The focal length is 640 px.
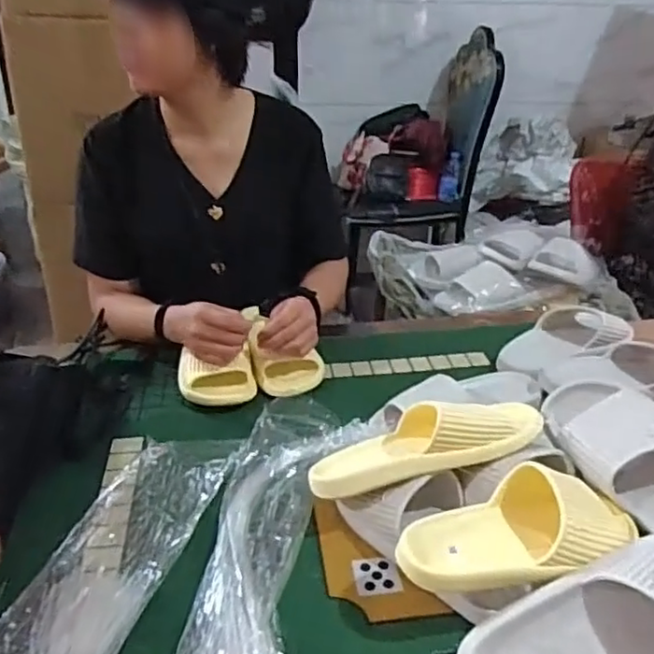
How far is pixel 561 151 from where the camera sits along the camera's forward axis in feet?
8.855

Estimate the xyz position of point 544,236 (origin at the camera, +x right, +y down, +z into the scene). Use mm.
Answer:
(450, -187, 1333)

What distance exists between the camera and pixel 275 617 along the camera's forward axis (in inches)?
22.47

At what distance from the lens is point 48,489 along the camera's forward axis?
74.7 centimetres

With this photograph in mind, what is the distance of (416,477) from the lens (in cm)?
66.1

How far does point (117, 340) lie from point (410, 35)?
81.19 inches

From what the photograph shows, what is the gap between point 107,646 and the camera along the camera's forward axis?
1.826 feet

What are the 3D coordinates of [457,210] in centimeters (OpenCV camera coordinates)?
(52.0, -46.4, 256.7)

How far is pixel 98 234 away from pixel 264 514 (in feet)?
2.071

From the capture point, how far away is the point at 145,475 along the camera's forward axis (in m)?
0.724

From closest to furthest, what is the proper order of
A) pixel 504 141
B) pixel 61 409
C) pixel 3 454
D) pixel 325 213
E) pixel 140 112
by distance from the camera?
pixel 3 454
pixel 61 409
pixel 140 112
pixel 325 213
pixel 504 141

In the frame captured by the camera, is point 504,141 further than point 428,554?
Yes

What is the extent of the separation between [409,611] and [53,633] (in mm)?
316

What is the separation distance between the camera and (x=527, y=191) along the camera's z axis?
8.692 feet

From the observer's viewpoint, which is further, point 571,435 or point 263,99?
point 263,99

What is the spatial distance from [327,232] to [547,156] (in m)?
1.872

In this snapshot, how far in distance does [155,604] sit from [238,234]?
630mm

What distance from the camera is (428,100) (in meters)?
2.697

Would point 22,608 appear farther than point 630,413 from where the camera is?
No

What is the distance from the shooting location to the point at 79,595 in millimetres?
583

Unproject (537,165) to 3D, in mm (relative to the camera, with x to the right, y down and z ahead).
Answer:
(879, -672, 2685)

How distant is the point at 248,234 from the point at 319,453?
46.4 centimetres

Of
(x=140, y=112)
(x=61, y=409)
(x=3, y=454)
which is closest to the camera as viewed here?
(x=3, y=454)
